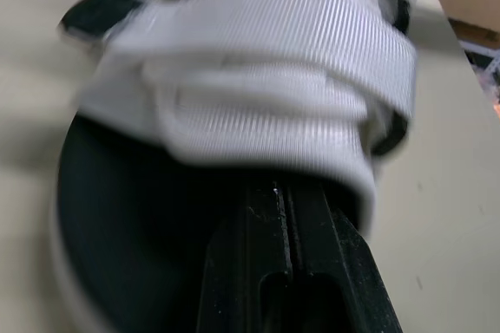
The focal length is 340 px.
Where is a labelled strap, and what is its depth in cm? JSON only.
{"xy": [318, 29], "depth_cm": 7.9}
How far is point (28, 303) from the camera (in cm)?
8.5
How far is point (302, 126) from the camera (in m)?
0.07
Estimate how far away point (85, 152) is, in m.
0.10
